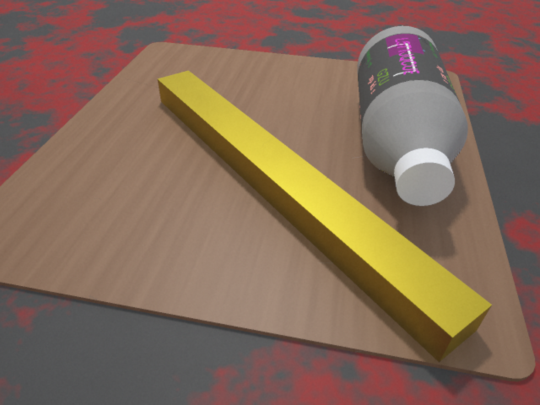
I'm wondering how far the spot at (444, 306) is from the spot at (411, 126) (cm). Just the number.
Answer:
10.4
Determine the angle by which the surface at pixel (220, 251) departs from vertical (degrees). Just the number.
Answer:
90
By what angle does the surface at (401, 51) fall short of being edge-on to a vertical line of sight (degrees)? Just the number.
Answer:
75
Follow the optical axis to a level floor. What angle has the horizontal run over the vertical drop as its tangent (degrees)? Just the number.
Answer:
48
